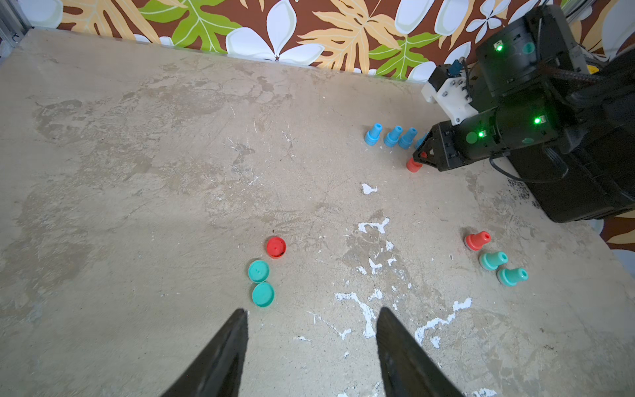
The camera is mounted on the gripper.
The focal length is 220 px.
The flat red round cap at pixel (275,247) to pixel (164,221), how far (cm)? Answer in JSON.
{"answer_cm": 14.5}

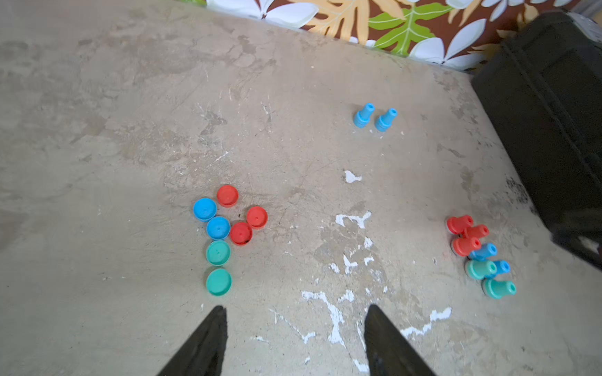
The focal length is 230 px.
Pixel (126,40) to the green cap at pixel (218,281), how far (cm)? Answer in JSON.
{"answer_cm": 36.6}

